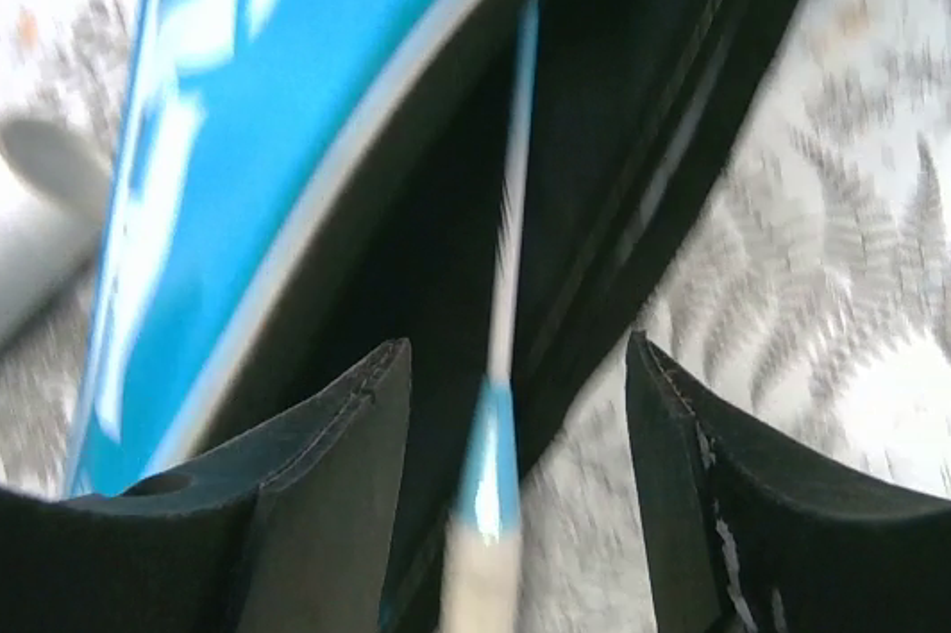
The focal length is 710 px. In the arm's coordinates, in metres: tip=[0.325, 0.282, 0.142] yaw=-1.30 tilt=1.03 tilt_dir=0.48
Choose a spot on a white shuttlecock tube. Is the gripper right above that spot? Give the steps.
White shuttlecock tube: at (33, 181)
Where the gripper would land: (636, 353)
Offset right in the picture ≈ -0.257 m
Offset up in the picture ≈ 0.077 m
Picture right, in the arm's axes = (cos(yaw), sin(yaw)) = (cos(-1.30), sin(-1.30)) = (0.267, -0.964)
Picture up, in the arm's axes = (-sin(yaw), cos(yaw)) = (0.964, 0.267)
Move = offset right * picture right + offset up * picture up = -0.257 * (0.267, -0.964) + 0.077 * (0.964, 0.267) = (0.006, 0.268) m
Target = tip + move = (0.325, 0.282) + (0.006, 0.268) = (0.331, 0.550) m
Length of the move = sqrt(0.006^2 + 0.268^2) = 0.268 m
Lined up (within 0.02 m)? 0.268 >= 0.02, so no
